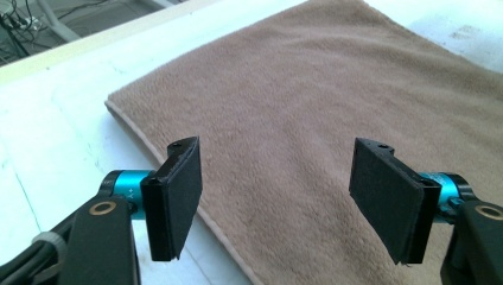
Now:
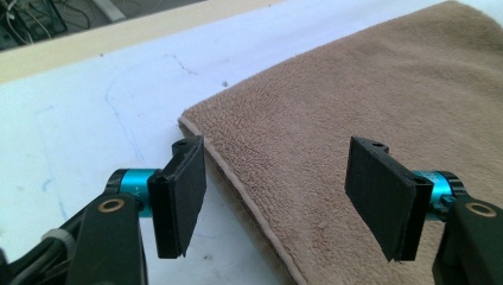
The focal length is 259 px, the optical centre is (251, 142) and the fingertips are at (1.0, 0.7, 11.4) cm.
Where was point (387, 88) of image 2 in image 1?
[274, 61]
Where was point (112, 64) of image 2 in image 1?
[56, 74]
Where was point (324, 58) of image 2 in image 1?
[221, 45]
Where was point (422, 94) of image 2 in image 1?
[302, 62]
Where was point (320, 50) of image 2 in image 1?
[219, 39]
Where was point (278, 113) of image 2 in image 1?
[179, 87]
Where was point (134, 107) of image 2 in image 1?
[75, 102]
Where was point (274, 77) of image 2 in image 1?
[177, 63]
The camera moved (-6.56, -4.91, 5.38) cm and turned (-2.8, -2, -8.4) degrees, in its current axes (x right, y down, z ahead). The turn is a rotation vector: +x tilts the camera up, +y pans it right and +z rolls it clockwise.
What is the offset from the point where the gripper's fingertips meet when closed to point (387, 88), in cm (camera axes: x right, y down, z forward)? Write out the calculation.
Same point in image 1: (274, 61)
Lens distortion: small
With the camera's turn undone = (274, 61) rotated by (2.8, 2, 8.4) degrees = (296, 52)
Shift in x = 296 - 387 = -91 px
Pixels from centre = 296 - 251 = 45 px
Depth = (focal length × move right - pixels from centre × move ahead) / shift = (259 × (-6.56) - 45 × 5.38) / (-91) = (-1699.04 - 242.1) / (-91) = -1941.14 / (-91) = 21.3 cm
Right of the camera = (x - centre x) × depth / focal length = (387 - 251) × 21.3 / 259 = 11.2 cm
Down from the camera = (y - centre y) × depth / focal length = (88 - 142) × 21.3 / 259 = -4.4 cm
From the fingertips = (right, down, depth) - fingertips = (11.2, -4.4, 21.3) - (1.0, 0.7, 11.4) = (10.2, -5.1, 9.9) cm
Is that point where the fingertips would close? no
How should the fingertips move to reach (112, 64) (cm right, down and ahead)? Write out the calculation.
Same point in image 1: (56, 74)
Lens distortion: small
With the camera's turn undone = (56, 74) rotated by (2.8, 2, 8.4) degrees = (79, 35)
Shift in x = 79 - 112 = -33 px
Pixels from centre = 79 - 251 = -172 px
Depth = (focal length × move right - pixels from centre × move ahead) / shift = (259 × (-6.56) - (-172) × 5.38) / (-33) = (-1699.04 - (-925.36)) / (-33) = -773.68 / (-33) = 23.4 cm
Right of the camera ≈ -12.7 cm
Down from the camera ≈ -7.2 cm
From the fingertips = (right, down, depth) - fingertips = (-12.7, -7.2, 23.4) - (1.0, 0.7, 11.4) = (-13.7, -7.9, 12.0) cm
Is that point where the fingertips would close? no
